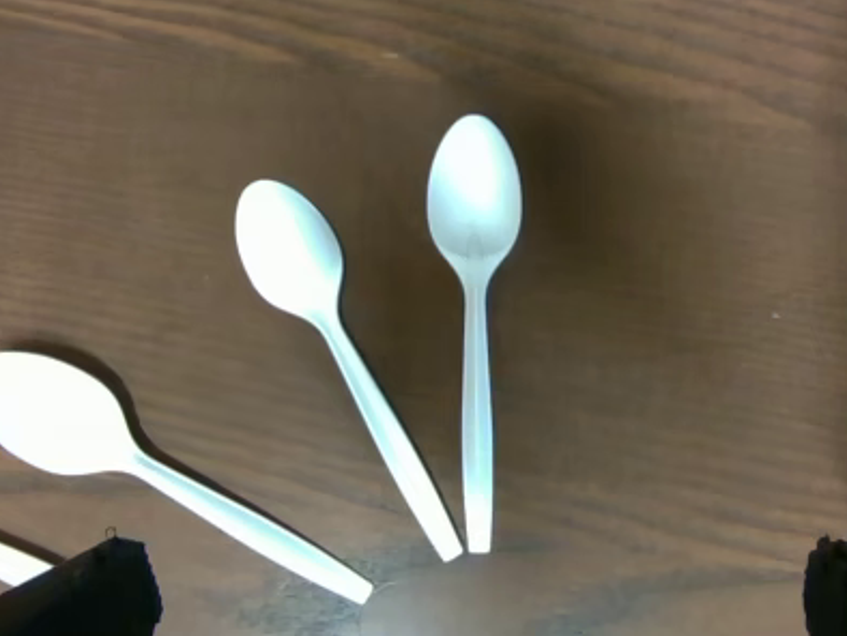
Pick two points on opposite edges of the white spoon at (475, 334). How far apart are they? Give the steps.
Actual size ≈ 17.0 cm
Edges: (475, 117), (475, 551)
Size in the image = 551 − 117 = 434 px
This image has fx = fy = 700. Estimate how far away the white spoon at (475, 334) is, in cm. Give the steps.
Distance = focal length × actual size ÷ size in the image = 700 × 17.0 ÷ 434 = 27.4 cm
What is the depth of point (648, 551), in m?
0.262
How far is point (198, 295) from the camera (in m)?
0.275
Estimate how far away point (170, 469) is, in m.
0.262
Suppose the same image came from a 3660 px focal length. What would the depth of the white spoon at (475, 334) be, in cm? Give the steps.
Distance = focal length × actual size ÷ size in the image = 3660 × 17.0 ÷ 434 = 143.4 cm
